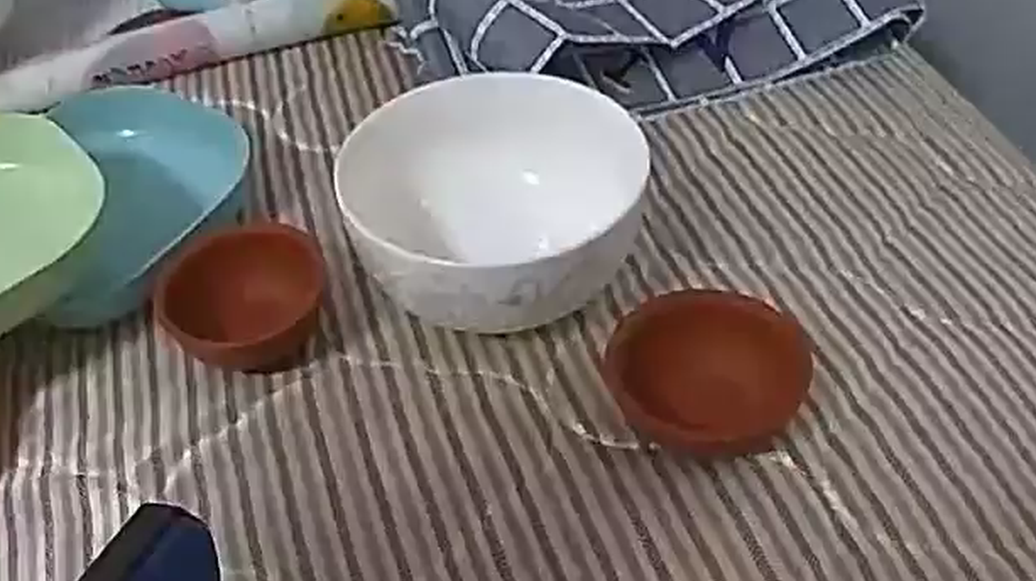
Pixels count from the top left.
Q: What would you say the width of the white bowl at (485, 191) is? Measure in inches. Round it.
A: 5 inches
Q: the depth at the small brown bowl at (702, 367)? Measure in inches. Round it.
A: 15 inches
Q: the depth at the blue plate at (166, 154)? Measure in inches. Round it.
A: 19 inches
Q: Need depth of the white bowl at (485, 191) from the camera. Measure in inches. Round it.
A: 17 inches
